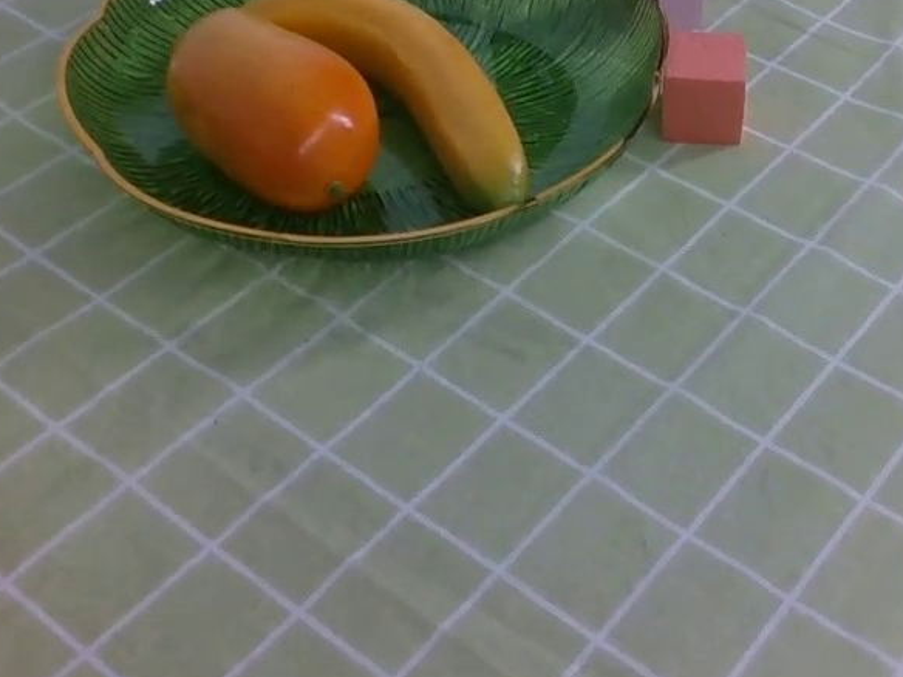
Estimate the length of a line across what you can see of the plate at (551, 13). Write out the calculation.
Real span ≈ 24.5 cm
Edges: (61, 64), (656, 87)
Apparent span = √((656 - 61)² + (87 - 64)²) = 595 px
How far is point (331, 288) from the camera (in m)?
0.53
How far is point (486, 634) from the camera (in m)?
0.43
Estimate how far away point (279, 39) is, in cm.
55.9
